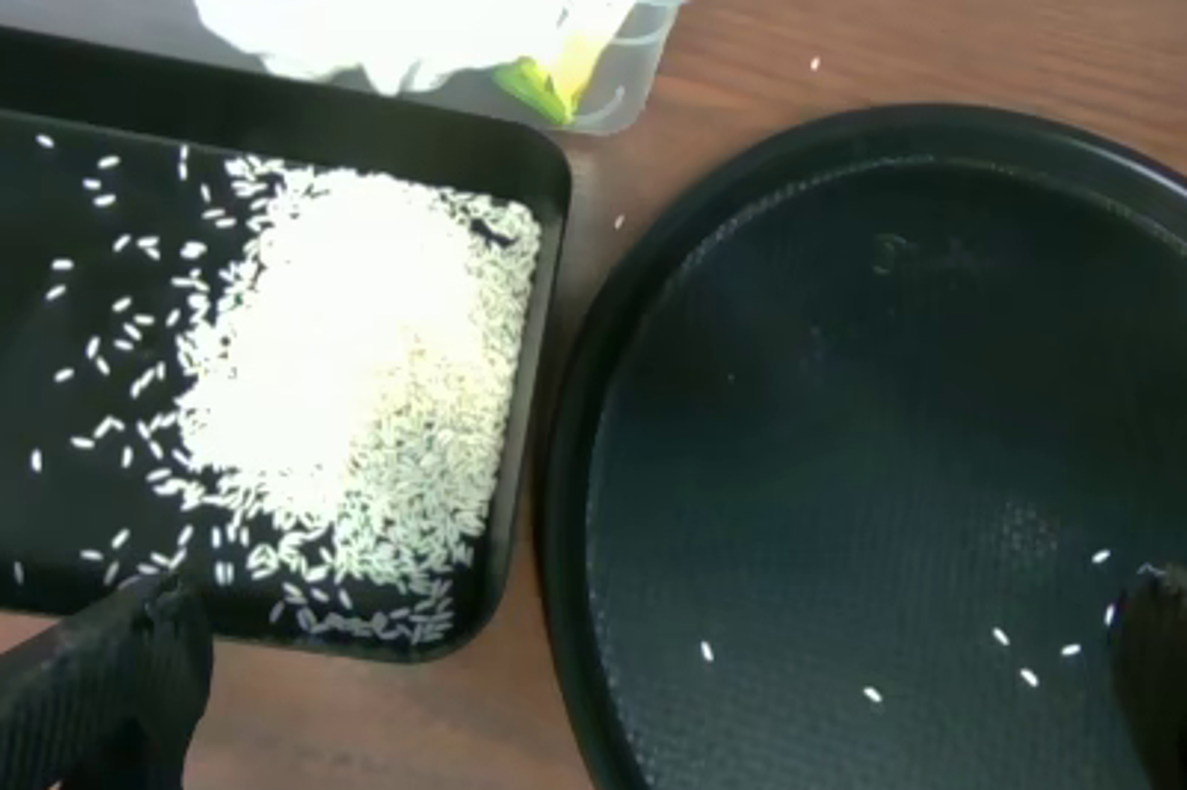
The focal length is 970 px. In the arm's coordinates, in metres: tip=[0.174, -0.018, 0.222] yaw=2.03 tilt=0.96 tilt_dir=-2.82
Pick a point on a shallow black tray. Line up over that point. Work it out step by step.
Shallow black tray: at (963, 368)
Spot straight below the gripper: (510, 734)
Offset right in the image ≈ 0.165 m
Offset up in the image ≈ 0.136 m
Image right, in the arm's axes = (cos(yaw), sin(yaw)) = (cos(2.03), sin(2.03)) = (-0.443, 0.896)
Image up, in the arm's axes = (-sin(yaw), cos(yaw)) = (-0.896, -0.443)
Move = offset right · image right + offset up · image up = 0.165 · (-0.443, 0.896) + 0.136 · (-0.896, -0.443) = (-0.195, 0.088) m
Goal = tip + move = (0.174, -0.018) + (-0.195, 0.088) = (-0.021, 0.070) m
Length of the move = √((-0.195)² + 0.088²) = 0.214 m
Lined up before the move (within 0.02 m)? 0.214 ≥ 0.02, so no
